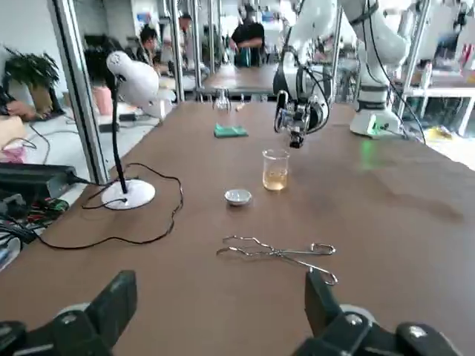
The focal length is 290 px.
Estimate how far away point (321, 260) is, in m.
0.556
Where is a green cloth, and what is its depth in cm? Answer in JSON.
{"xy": [221, 131], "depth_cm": 128.0}
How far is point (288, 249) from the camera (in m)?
0.586
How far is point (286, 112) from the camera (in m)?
0.947
